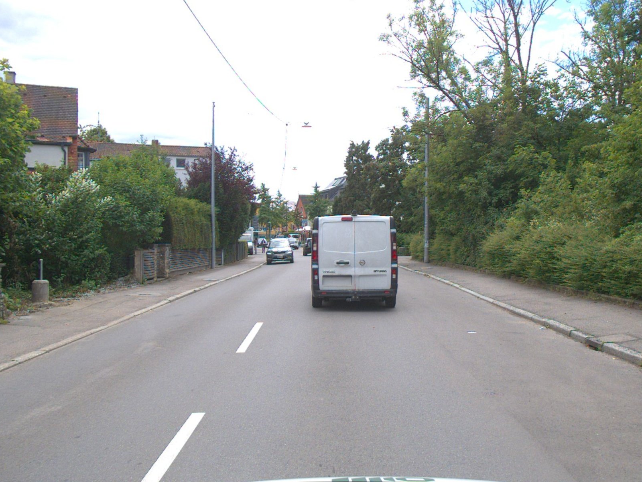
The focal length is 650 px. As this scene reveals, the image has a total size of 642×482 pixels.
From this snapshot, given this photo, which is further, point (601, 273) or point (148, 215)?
point (148, 215)

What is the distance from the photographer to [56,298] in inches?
723

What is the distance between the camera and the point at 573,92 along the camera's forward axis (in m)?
27.0

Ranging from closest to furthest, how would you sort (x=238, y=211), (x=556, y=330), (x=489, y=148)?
(x=556, y=330), (x=489, y=148), (x=238, y=211)

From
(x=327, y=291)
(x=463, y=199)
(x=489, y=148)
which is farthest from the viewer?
(x=463, y=199)

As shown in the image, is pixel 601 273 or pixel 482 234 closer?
pixel 601 273

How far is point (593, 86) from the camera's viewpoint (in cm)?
2554

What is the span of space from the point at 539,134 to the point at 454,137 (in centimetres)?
353

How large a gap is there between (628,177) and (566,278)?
2.66 meters

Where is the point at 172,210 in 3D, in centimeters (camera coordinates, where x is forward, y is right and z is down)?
(2552, -578, -114)

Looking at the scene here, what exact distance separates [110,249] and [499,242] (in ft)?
42.0

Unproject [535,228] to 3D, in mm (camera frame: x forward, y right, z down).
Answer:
(19228, 6451, -358)

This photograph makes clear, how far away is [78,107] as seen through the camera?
4048cm

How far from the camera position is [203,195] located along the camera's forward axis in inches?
1496

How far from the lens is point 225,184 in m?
38.7

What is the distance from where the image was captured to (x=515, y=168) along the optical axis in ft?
81.9

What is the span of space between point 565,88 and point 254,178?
19.6 metres

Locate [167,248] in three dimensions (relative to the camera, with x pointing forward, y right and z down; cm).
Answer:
(2429, -569, 27)

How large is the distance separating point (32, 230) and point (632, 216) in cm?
1622

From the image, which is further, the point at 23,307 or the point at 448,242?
the point at 448,242

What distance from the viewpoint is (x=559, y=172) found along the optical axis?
23632 mm

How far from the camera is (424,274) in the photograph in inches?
1060

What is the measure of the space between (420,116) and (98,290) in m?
19.9
